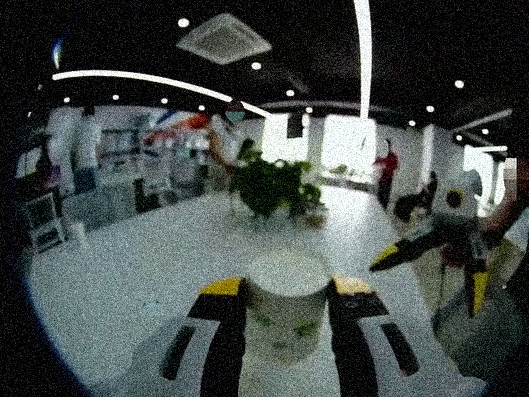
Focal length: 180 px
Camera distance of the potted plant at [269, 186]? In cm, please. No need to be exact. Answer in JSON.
{"answer_cm": 64}

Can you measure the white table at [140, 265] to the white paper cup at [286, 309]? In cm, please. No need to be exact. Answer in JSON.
{"answer_cm": 50}

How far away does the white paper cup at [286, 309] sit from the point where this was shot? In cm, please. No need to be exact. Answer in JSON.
{"answer_cm": 8}

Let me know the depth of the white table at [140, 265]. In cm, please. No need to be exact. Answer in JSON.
{"answer_cm": 35}

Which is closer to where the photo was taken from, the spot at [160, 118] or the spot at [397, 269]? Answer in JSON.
{"answer": "spot at [397, 269]"}

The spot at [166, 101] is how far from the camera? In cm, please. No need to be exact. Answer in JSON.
{"answer_cm": 350}

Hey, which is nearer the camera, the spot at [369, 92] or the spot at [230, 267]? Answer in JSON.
{"answer": "spot at [230, 267]"}

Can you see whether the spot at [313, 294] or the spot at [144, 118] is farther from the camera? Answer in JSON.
{"answer": "spot at [144, 118]"}

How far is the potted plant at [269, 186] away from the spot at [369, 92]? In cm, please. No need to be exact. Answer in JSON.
{"answer_cm": 332}

